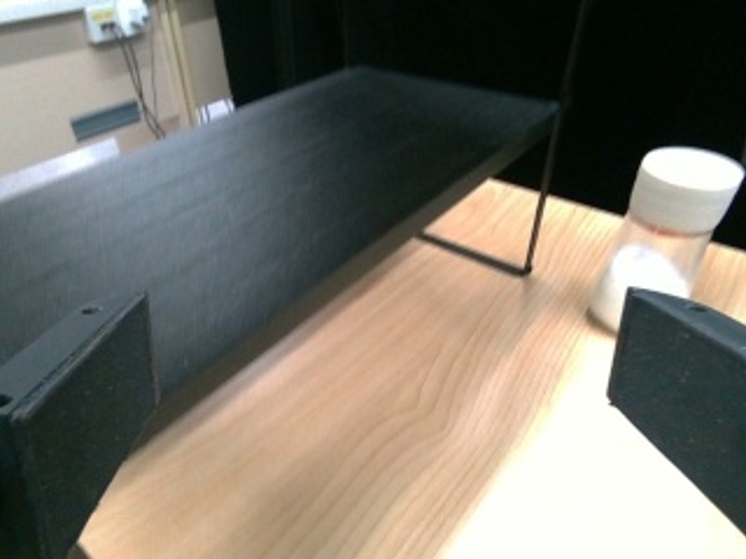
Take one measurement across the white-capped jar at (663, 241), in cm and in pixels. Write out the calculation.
True size ≈ 6.3 cm
Edges: (624, 225), (703, 259)
Apparent size = √((703 - 624)² + (259 - 225)²) = 86 px
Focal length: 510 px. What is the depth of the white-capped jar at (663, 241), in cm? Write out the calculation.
Depth = focal length · true size / apparent size = 510 · 6.3 / 86 = 37.4 cm
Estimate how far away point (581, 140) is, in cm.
79.2
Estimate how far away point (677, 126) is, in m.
0.733
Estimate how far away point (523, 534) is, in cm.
30.1
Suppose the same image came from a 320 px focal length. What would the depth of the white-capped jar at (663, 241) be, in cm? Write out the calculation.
Depth = focal length · true size / apparent size = 320 · 6.3 / 86 = 23.4 cm
